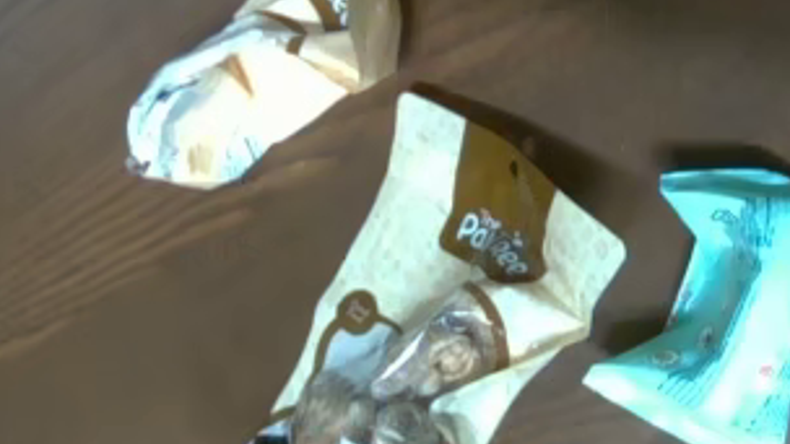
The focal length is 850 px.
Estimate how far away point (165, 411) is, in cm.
50.4
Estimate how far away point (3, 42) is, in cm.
55.6
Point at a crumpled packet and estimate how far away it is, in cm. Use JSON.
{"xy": [258, 55], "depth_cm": 41.1}
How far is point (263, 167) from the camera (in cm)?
46.8
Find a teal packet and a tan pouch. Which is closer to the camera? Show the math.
Teal packet: at (739, 312), depth ~ 31.9 cm
Tan pouch: at (430, 364), depth ~ 39.1 cm
Comparison: 31.9 < 39.1
Answer: teal packet
